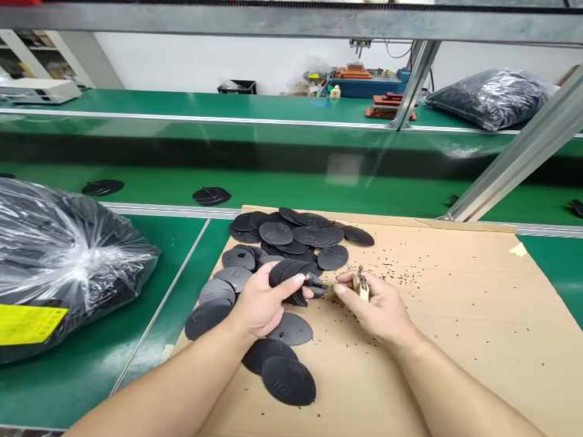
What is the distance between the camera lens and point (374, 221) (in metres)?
0.500

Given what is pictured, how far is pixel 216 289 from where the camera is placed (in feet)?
1.216

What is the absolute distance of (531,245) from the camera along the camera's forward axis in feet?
1.435

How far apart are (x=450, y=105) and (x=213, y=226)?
112.3 centimetres

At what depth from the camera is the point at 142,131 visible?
35.63 inches

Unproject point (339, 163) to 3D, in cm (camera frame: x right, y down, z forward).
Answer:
(30.5, -46.3, 156.0)

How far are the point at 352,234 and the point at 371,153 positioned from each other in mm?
1249

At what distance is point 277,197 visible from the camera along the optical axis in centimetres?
109.4

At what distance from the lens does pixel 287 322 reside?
34.6 centimetres

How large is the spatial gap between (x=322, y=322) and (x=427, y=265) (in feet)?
0.750

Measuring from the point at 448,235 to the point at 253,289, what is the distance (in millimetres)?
401

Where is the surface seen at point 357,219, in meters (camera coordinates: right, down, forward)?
(0.140, 0.003, 0.506)

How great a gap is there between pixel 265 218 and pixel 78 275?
0.954 feet

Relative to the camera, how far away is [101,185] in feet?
2.020

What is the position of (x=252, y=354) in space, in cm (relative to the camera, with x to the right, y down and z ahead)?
(-4.9, 23.0, 30.7)

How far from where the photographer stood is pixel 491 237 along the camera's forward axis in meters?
0.459

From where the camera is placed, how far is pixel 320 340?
32.4 centimetres

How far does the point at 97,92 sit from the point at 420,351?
10.439 feet
